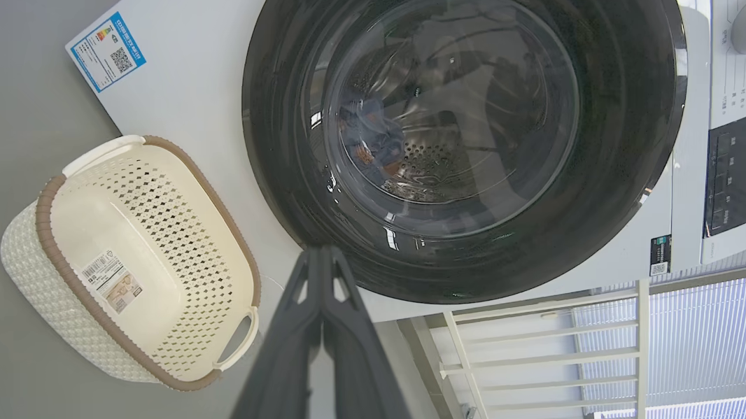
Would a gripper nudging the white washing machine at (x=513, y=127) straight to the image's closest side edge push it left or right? Right
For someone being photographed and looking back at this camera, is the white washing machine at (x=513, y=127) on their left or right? Left
